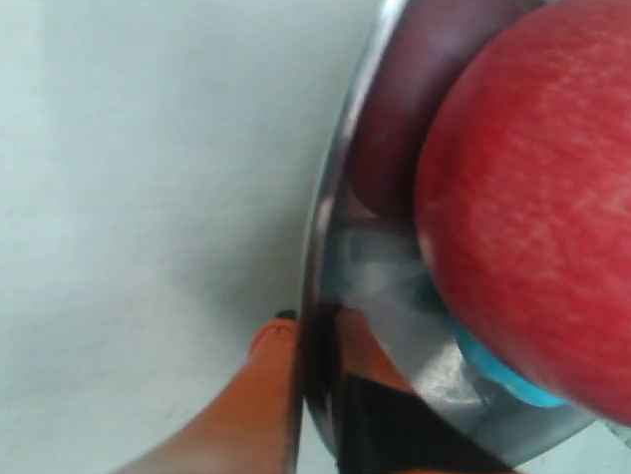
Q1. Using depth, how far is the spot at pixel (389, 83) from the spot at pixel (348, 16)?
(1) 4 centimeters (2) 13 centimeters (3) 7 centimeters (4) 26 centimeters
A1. 3

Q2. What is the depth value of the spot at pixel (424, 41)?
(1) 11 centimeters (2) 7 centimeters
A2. 1

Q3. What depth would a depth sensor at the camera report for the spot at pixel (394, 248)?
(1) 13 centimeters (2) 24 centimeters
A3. 1

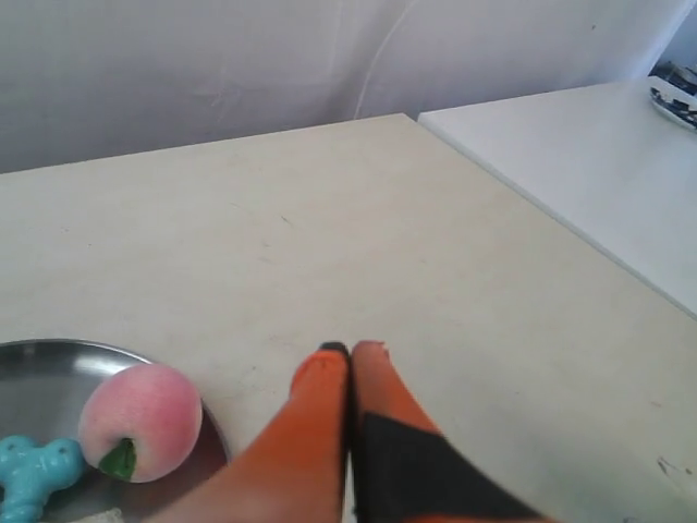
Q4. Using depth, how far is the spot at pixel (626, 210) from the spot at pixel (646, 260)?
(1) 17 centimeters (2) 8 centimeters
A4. 1

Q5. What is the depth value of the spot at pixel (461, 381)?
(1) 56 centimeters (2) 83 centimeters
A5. 1

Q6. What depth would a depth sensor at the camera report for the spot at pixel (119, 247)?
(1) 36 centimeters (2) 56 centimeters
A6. 2

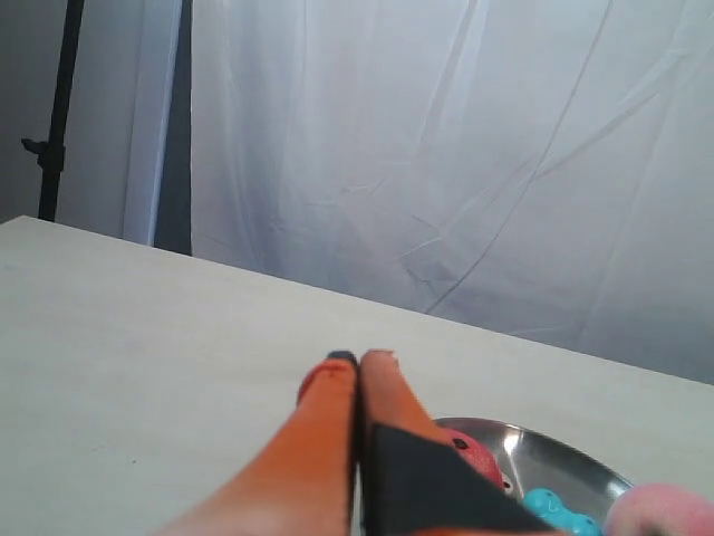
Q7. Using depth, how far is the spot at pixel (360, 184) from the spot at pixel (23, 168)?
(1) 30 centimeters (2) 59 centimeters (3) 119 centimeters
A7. 2

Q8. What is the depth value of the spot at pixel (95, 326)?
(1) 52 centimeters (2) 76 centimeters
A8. 1

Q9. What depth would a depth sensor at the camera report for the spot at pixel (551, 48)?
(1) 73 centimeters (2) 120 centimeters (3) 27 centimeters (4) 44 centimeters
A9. 1

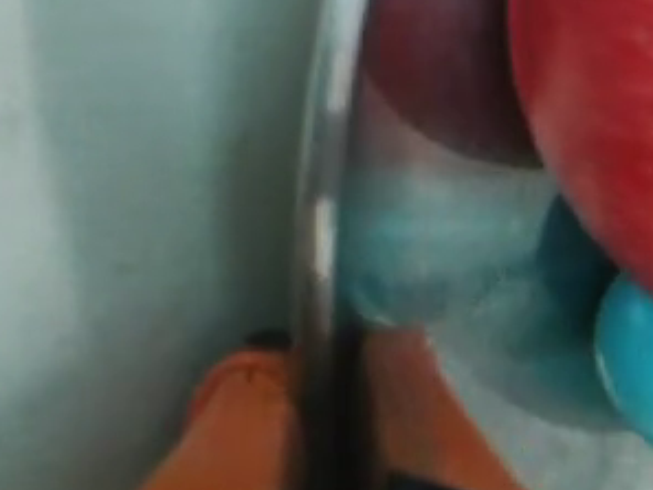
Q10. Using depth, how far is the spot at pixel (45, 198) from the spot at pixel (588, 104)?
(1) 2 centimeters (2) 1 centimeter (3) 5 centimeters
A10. 3

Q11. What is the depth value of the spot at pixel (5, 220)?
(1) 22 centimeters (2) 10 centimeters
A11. 2

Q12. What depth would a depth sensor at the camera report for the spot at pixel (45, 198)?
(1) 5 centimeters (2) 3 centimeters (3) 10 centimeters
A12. 3

